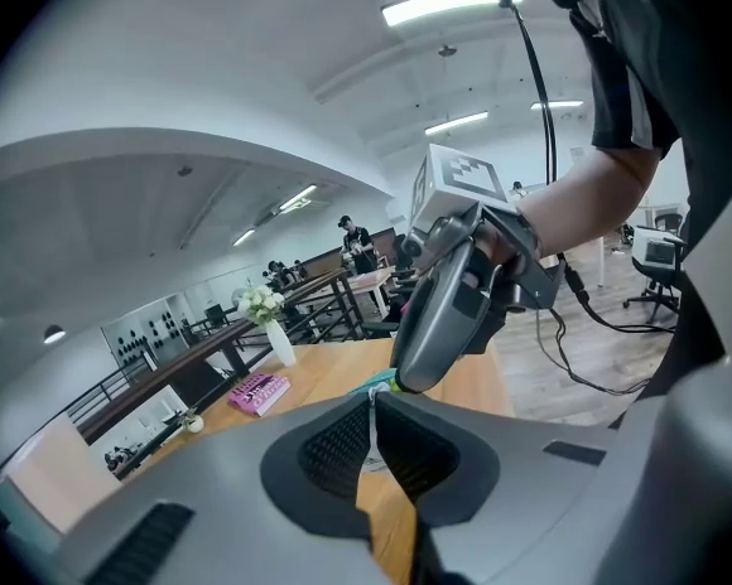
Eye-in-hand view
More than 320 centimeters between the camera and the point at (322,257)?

yes

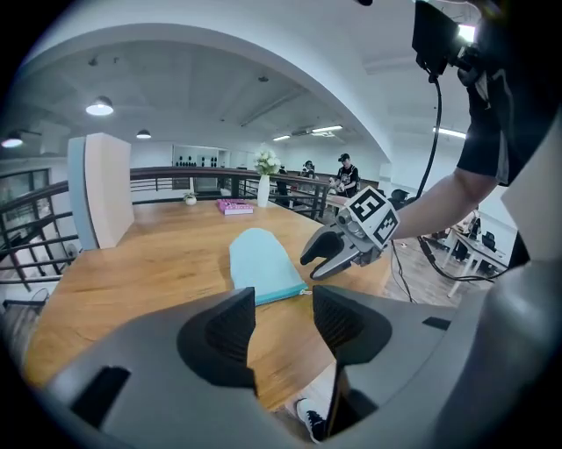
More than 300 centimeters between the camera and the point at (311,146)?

yes

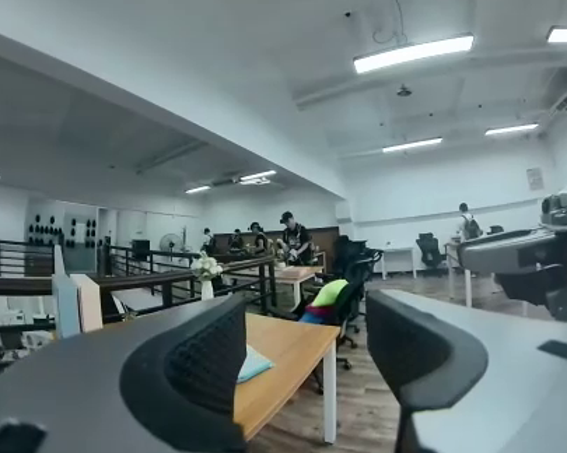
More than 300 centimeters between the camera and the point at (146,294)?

yes

